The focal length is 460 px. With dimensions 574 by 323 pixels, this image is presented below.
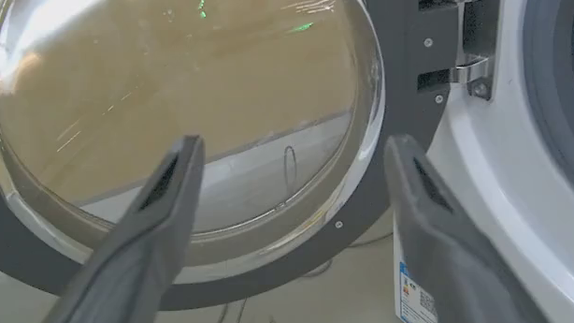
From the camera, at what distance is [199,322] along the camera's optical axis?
75.6cm

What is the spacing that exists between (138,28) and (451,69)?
0.266 m

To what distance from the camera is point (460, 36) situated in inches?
16.15

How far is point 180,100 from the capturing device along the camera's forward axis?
0.319 meters

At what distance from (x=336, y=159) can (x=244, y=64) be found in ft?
0.330

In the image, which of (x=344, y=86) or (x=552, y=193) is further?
(x=552, y=193)

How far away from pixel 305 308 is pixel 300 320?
0.024m

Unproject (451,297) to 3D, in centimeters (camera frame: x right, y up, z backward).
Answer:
(2.6, -2.2, -7.5)

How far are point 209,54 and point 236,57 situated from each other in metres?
0.019

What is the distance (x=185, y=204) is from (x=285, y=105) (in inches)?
9.56

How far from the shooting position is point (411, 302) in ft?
2.081

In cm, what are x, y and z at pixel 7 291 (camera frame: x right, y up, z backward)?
(-51.9, -24.1, -85.9)

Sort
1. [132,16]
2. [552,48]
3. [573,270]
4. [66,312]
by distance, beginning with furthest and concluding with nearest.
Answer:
1. [573,270]
2. [552,48]
3. [132,16]
4. [66,312]

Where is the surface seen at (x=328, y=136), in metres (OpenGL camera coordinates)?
(0.032, 0.019, -0.345)

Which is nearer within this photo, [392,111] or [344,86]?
[344,86]

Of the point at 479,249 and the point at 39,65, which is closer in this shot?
the point at 479,249

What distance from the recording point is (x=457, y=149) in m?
0.459

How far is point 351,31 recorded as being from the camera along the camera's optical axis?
319mm

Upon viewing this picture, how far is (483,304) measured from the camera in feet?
0.226

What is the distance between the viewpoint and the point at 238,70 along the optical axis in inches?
12.48

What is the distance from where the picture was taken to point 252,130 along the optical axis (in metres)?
0.336

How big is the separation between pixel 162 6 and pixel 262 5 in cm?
6.6

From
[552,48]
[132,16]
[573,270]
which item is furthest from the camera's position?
[573,270]
